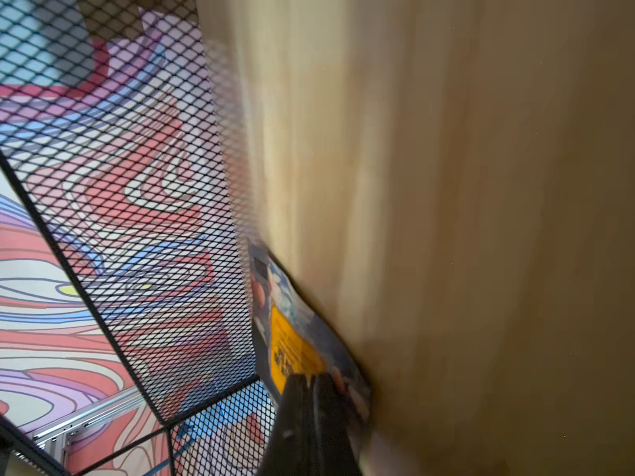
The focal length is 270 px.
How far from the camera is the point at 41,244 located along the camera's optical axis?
0.398m

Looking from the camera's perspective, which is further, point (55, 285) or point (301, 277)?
point (55, 285)

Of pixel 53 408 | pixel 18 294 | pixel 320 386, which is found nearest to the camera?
pixel 320 386

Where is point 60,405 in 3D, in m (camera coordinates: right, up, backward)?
(-0.530, -0.322, -0.542)

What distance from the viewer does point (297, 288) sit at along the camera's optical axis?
0.326 ft

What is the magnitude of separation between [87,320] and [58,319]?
4.1cm

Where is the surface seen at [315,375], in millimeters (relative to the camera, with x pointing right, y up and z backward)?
(-1, -46, -97)

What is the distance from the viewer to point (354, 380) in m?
0.080

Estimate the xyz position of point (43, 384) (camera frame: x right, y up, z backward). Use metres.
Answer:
(-0.524, -0.261, -0.504)

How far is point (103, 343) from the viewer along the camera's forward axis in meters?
0.527

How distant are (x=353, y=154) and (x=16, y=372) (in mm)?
726

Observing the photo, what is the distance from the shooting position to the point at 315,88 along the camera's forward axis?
0.060 m

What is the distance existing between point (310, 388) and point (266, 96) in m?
0.087

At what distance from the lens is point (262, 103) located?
0.083 meters

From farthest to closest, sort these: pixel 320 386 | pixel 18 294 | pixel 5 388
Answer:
pixel 5 388, pixel 18 294, pixel 320 386

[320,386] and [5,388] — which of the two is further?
[5,388]

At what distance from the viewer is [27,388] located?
1.613ft

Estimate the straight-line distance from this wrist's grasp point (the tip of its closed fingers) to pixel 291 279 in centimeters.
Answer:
3.8

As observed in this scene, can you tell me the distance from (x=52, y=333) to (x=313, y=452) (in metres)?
0.631

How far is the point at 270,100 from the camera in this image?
78 millimetres

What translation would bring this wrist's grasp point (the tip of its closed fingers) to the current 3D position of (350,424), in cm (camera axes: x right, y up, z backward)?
(1.1, -0.7, 0.7)

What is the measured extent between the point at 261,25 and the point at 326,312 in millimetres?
78

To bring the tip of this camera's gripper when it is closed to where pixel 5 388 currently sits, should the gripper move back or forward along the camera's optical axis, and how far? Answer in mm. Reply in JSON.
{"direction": "forward", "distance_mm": 377}

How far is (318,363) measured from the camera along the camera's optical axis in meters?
0.096

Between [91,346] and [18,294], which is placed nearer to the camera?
[18,294]

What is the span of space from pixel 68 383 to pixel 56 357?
75mm

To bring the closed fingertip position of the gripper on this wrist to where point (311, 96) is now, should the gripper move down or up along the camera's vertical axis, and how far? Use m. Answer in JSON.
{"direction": "up", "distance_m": 0.081}
